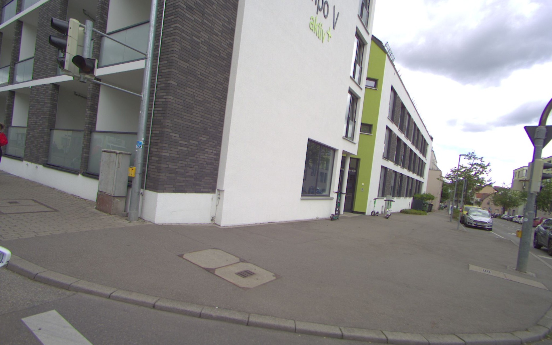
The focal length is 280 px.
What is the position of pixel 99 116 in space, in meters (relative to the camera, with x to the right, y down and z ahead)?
(-5.14, -1.76, 8.18)

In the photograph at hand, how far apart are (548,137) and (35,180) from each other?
16.0 metres

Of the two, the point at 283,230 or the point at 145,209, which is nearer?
the point at 145,209

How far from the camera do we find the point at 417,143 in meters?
35.3

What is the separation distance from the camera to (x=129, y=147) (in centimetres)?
690

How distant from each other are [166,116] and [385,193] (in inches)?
798

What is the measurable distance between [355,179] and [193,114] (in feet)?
47.0

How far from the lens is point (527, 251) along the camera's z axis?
7.79 metres

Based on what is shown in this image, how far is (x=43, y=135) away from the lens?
961 centimetres

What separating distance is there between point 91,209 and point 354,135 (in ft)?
42.1

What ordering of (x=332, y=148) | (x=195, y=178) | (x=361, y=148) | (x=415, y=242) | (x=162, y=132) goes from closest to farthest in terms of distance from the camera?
(x=162, y=132)
(x=195, y=178)
(x=415, y=242)
(x=332, y=148)
(x=361, y=148)

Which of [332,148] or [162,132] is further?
[332,148]

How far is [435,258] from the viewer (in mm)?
7608

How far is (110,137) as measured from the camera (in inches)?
306

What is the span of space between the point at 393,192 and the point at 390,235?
670 inches

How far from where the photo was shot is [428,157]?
4620 centimetres

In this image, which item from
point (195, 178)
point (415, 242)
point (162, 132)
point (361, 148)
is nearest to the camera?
point (162, 132)

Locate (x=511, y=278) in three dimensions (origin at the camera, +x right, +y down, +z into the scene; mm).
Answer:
(5571, 2255, 6765)

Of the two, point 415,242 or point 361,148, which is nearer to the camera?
point 415,242

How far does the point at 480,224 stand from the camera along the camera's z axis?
2336 centimetres

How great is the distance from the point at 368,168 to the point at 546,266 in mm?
10574

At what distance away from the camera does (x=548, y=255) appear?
39.6 feet

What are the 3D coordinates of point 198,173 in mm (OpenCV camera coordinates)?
(-1914, -167, 6860)
